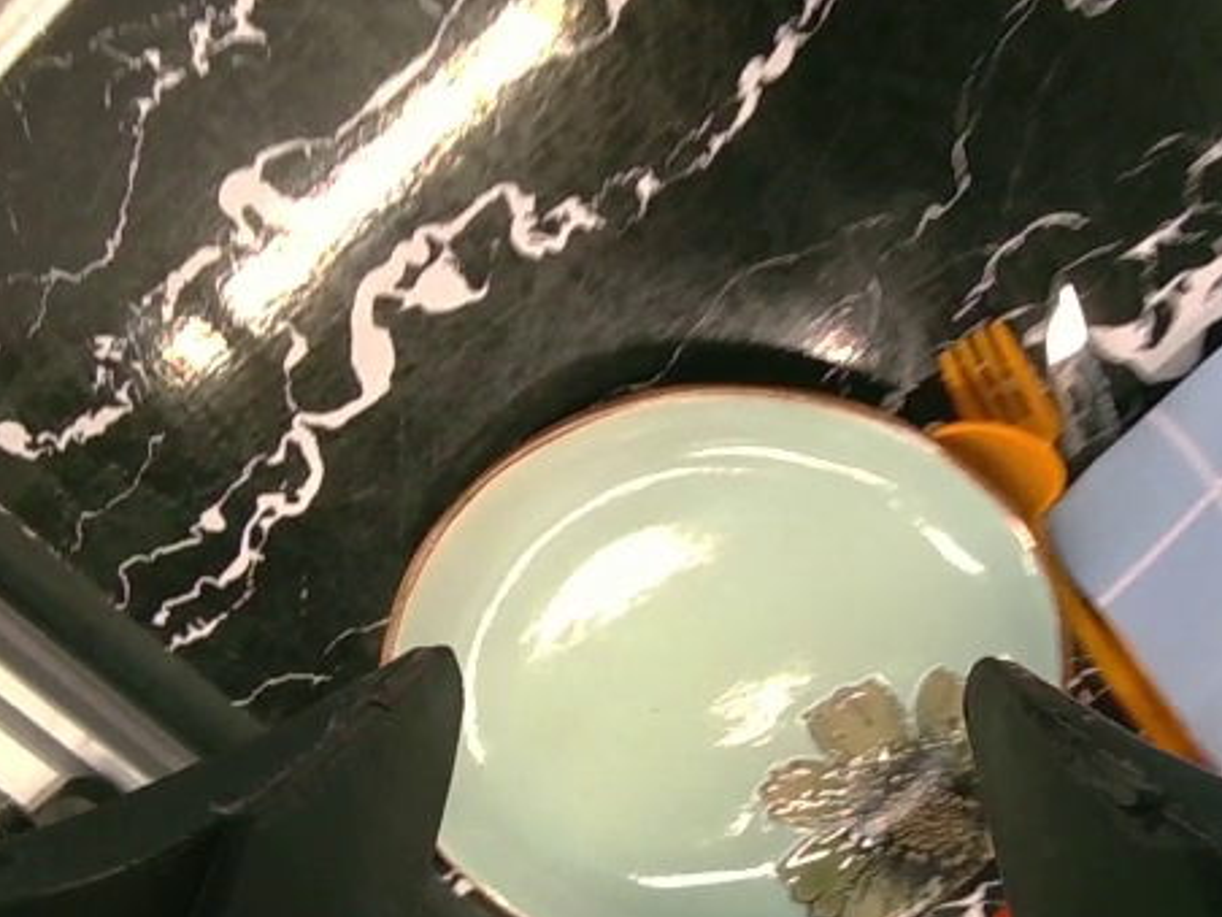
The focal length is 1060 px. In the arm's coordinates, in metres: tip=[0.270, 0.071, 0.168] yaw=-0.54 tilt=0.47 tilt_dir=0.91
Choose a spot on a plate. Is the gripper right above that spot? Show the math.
Plate: pixel (715, 601)
Spot straight below the gripper: (692, 417)
Gap right in the picture ~ 0.006 m
Gap up in the picture ~ -0.061 m
Picture right, in the arm's axes = (cos(yaw), sin(yaw)) = (cos(-0.54), sin(-0.54)) = (0.858, -0.514)
Picture up, in the arm's axes = (-sin(yaw), cos(yaw)) = (0.514, 0.858)
Move = gap right * picture right + gap up * picture up = 0.006 * (0.858, -0.514) + (-0.061) * (0.514, 0.858) = (-0.026, -0.055) m
New position = tip + move = (0.270, 0.071) + (-0.026, -0.055) = (0.244, 0.016) m
Length of the move = sqrt((-0.026)**2 + (-0.055)**2) = 0.061 m
Lined up (within 0.02 m)? 0.061 >= 0.02, so no
